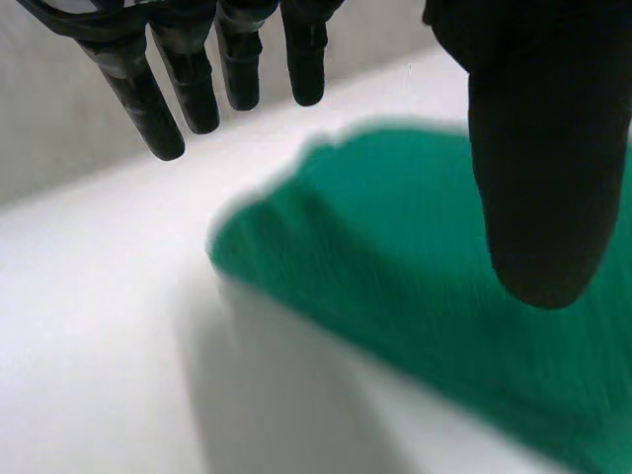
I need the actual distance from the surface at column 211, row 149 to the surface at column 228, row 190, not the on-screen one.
16.1 cm
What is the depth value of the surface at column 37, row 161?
58.5 cm
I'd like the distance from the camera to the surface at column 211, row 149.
53.9 cm
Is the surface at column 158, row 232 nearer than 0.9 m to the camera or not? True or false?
true
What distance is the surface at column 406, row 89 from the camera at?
58.0 cm
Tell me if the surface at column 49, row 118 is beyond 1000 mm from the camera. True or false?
false
